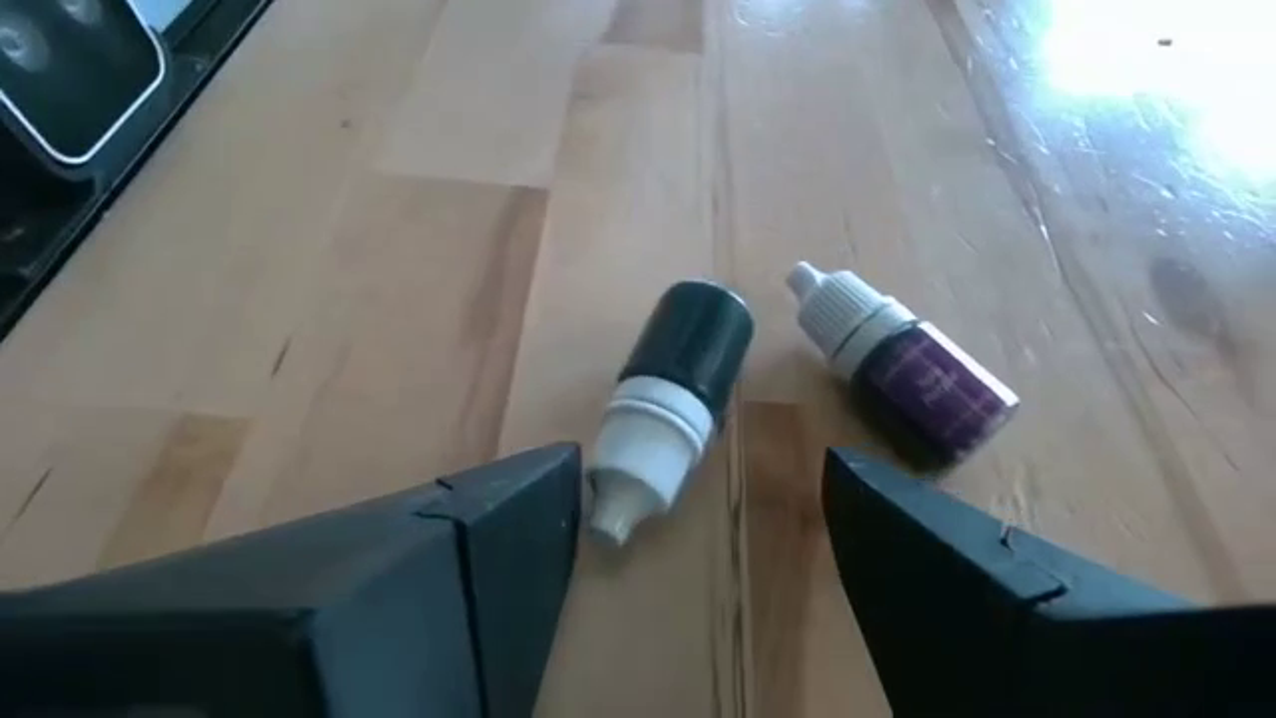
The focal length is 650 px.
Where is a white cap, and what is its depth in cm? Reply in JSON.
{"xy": [658, 421], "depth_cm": 10.6}
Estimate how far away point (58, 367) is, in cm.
11.8
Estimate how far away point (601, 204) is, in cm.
15.7
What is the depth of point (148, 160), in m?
0.151
